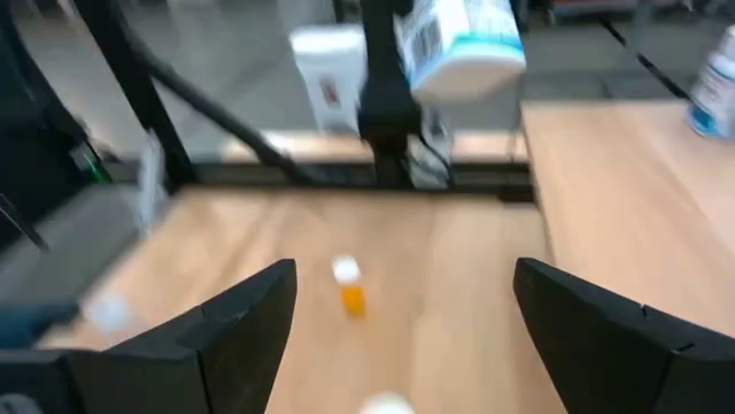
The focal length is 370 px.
In image terms, to be aligned with the gripper, the white bottle @ (710, 116) must travel to the left.
Since the cap @ (346, 269) won't move, the white bottle @ (710, 116) must go to the left in the image to meet it.
the on-screen vertical direction for getting the white bottle @ (710, 116) to the cap @ (346, 269) is down
